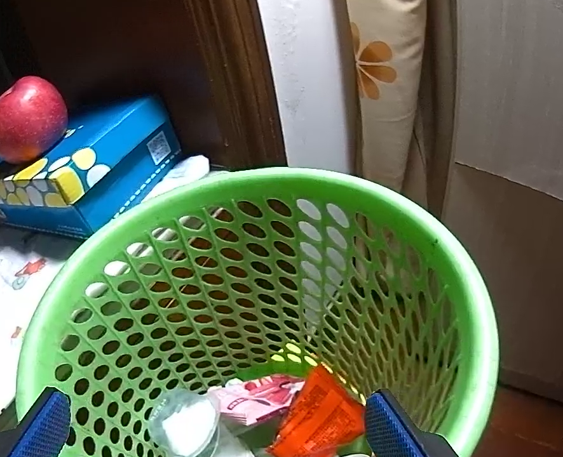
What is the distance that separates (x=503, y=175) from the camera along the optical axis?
475 millimetres

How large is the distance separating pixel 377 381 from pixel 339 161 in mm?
474

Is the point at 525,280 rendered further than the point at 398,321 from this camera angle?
Yes

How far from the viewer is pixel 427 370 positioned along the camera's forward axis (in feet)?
0.743

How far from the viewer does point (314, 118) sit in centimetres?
59.8

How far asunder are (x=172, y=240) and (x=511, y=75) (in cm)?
42.7

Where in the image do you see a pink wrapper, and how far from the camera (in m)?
(265, 393), 0.342 m

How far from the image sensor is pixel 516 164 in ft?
1.491

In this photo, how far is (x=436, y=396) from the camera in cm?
19.7

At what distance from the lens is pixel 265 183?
29.1 cm

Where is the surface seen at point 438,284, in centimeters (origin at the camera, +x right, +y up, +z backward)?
(9.6, -3.1, -22.3)

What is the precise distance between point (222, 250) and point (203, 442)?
0.161 m

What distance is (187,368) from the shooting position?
0.354 meters

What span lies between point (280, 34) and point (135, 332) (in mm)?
387

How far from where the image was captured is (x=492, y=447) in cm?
64.1

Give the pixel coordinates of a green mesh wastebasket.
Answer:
[341,205]

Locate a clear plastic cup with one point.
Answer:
(189,434)

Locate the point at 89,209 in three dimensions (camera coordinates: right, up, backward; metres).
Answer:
(-0.169, 0.021, -0.318)

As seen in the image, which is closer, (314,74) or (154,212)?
(154,212)

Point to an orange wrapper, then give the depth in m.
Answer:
[319,415], 0.305 m

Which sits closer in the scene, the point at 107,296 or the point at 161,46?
the point at 107,296
